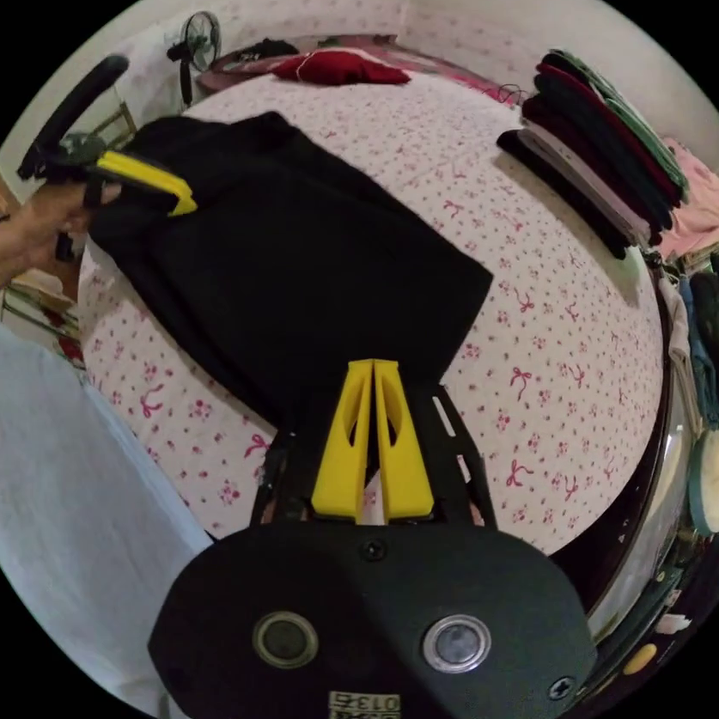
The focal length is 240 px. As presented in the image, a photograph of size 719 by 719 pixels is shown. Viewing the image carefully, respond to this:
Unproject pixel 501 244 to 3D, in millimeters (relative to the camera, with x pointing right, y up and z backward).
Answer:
(188, 155, -266)

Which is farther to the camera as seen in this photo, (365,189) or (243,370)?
(365,189)

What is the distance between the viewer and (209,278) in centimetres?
19.7

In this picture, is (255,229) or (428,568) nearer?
(428,568)

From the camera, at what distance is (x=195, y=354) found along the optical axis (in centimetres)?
19.0

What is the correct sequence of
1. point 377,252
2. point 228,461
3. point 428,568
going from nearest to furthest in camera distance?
point 428,568 → point 228,461 → point 377,252

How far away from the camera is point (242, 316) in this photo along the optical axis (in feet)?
0.641

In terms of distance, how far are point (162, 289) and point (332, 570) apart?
0.911 feet

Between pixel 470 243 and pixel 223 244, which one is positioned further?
pixel 470 243

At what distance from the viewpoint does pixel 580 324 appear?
25.2 cm

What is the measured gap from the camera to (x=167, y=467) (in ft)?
0.559

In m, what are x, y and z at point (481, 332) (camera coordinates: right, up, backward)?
(0.127, 0.029, -0.230)

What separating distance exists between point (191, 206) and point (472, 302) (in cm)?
34.0

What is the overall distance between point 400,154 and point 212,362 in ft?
1.295

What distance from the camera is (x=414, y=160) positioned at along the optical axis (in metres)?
0.295

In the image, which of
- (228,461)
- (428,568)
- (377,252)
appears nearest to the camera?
(428,568)

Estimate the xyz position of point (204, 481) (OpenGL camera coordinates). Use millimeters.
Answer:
(-140, -108, -173)

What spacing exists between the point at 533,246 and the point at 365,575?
410mm

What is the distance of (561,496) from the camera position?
19.2cm

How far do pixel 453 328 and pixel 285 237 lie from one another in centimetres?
18.7

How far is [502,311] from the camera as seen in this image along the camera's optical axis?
0.239 meters

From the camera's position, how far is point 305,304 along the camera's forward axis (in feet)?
0.669

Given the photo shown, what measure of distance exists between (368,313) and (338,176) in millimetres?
184
